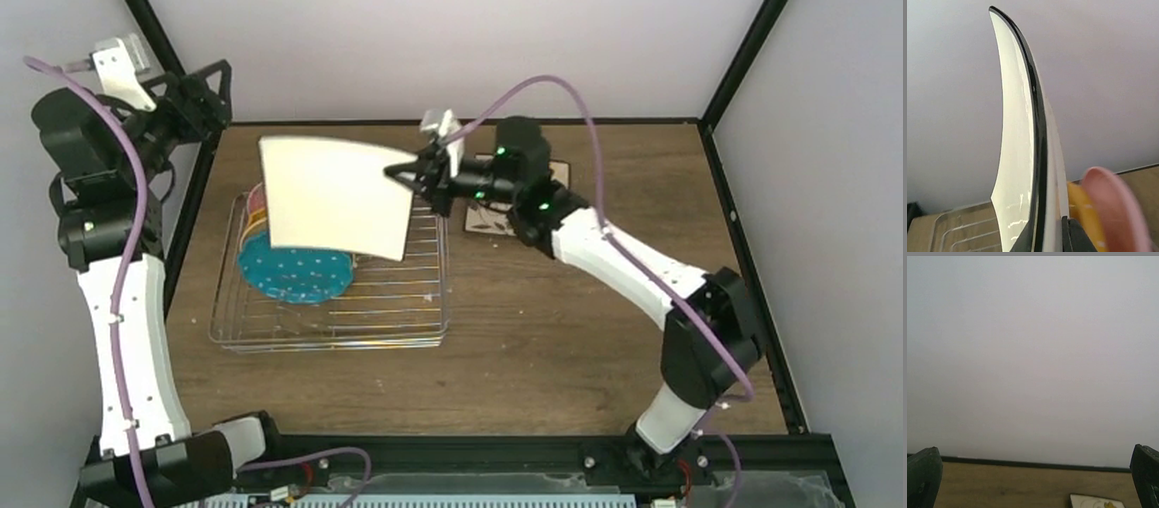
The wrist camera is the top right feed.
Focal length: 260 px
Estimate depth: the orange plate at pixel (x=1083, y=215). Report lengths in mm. 294 mm.
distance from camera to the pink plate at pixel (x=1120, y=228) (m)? About 0.303 m from the camera.
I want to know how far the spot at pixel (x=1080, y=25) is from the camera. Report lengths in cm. I'd estimate 56.6 cm.
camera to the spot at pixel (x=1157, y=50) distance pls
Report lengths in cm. It's roughly 61.1 cm from the lens.
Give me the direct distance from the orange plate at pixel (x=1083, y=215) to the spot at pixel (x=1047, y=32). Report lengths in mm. They're about 401 mm apart.
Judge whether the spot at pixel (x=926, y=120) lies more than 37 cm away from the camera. Yes
